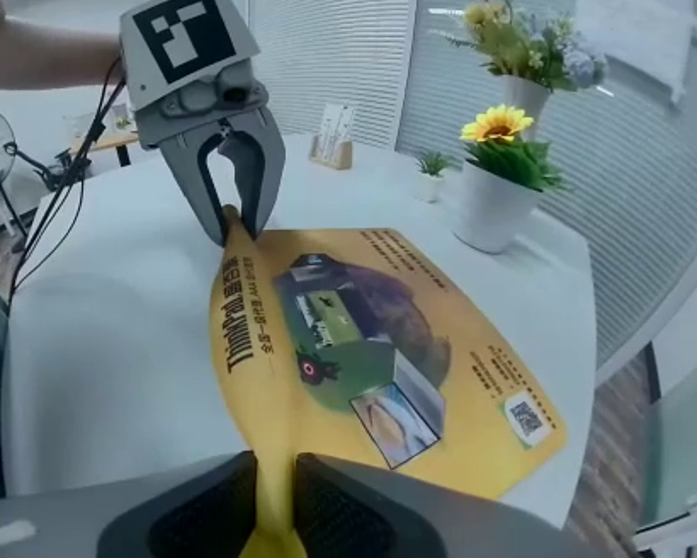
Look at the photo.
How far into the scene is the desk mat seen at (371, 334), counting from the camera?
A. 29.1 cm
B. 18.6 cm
B.
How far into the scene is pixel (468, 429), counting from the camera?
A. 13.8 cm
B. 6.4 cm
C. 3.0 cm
A.
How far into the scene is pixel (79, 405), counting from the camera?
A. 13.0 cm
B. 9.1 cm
B.
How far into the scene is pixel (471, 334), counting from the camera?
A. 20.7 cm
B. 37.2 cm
A.
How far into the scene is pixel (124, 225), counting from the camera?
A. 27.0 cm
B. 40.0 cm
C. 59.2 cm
A.
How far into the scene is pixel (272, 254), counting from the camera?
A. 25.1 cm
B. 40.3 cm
A.
